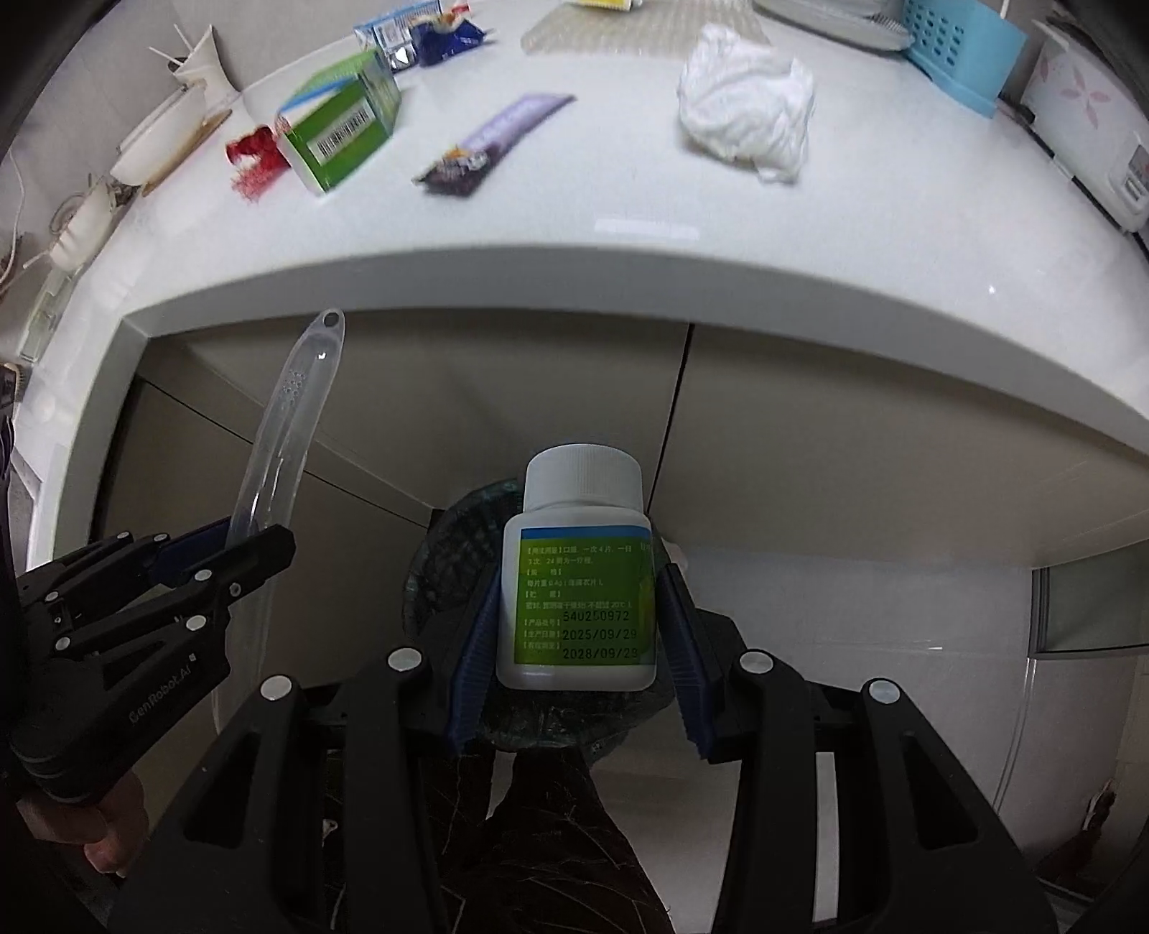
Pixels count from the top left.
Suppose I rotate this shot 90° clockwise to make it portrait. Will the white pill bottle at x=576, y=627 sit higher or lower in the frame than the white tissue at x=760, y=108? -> Higher
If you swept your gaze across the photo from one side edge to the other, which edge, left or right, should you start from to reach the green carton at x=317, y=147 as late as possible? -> Right
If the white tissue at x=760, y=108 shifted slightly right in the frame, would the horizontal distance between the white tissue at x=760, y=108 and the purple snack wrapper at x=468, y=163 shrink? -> No
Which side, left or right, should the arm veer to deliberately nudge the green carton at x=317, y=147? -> Left
